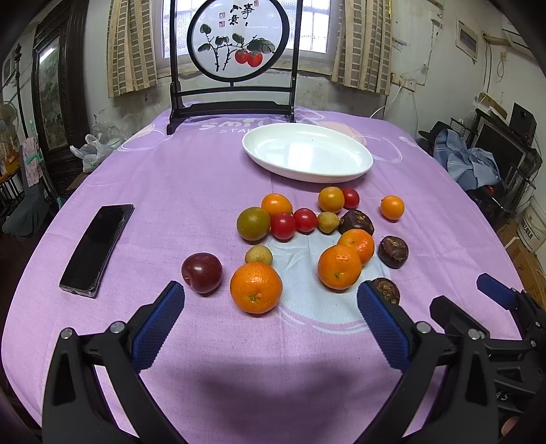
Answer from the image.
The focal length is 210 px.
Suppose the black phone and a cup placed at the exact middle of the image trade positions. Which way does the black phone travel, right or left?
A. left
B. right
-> B.
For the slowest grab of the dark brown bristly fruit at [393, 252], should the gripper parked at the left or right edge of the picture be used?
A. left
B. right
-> A.
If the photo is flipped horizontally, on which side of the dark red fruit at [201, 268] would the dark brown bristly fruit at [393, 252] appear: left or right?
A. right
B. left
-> B.
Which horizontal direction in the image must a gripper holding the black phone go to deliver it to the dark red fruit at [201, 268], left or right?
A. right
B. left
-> A.
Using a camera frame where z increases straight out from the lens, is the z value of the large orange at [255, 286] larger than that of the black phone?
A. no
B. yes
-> A.
